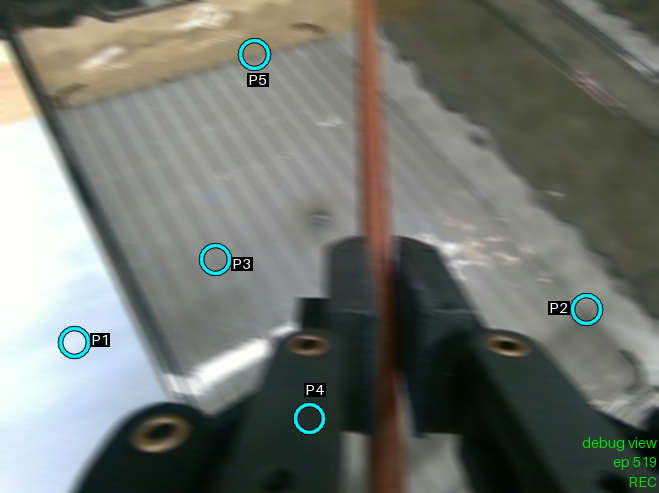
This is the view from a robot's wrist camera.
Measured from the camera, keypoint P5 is twenty-five centimetres away.
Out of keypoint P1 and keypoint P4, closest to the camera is keypoint P4.
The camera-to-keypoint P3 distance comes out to eighteen centimetres.
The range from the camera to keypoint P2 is nineteen centimetres.
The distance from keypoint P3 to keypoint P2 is sixteen centimetres.
